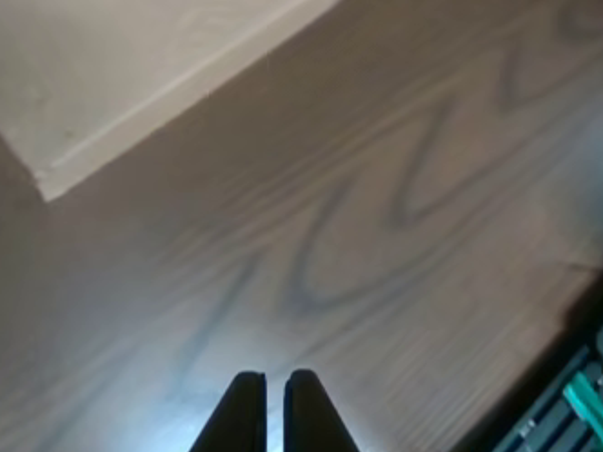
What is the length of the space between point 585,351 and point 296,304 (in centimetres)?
22.4

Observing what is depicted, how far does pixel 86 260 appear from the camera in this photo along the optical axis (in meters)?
0.346

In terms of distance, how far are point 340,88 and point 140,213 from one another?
0.166 meters

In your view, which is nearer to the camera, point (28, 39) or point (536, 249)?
point (28, 39)

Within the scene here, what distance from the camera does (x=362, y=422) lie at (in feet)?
1.320

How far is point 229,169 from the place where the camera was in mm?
383

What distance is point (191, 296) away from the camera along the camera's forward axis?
0.367 metres

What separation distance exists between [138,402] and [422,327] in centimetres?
19.9

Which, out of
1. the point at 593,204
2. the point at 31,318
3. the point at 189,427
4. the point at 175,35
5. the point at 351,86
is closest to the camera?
the point at 175,35

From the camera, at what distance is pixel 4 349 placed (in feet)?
1.070

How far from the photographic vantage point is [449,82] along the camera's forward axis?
1.486 feet

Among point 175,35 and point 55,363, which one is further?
point 55,363

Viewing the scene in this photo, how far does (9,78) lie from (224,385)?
0.220 m

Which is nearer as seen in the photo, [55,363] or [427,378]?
[55,363]

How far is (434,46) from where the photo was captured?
45.1 cm

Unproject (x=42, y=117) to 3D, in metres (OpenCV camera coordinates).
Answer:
(-0.111, -0.047, 0.245)

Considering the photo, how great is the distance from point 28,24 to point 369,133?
0.804 ft

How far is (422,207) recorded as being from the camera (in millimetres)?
434

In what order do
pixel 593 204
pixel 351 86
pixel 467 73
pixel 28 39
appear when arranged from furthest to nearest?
pixel 593 204 > pixel 467 73 > pixel 351 86 > pixel 28 39

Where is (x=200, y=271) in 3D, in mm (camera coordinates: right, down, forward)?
(-64, 28, 370)

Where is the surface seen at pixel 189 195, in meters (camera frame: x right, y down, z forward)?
(-0.071, -0.020, 0.372)

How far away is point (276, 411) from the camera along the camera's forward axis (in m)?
0.381

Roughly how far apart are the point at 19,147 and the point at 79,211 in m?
0.110
